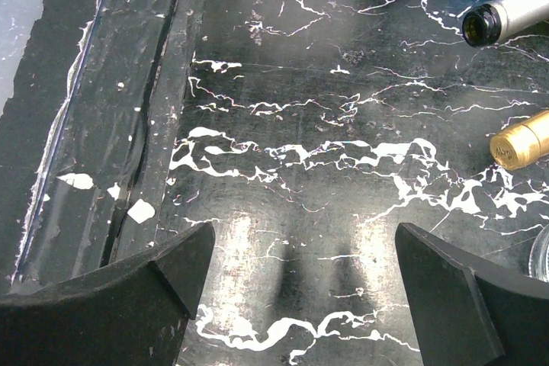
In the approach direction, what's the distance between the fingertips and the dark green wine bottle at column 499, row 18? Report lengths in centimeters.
Approximately 14.8 centimeters.
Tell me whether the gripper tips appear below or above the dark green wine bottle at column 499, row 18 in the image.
The gripper tips appear below the dark green wine bottle at column 499, row 18 in the image.
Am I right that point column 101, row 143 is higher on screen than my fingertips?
Yes.
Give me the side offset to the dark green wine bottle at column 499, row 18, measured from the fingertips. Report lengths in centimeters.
From here, 13.4 centimeters to the right.
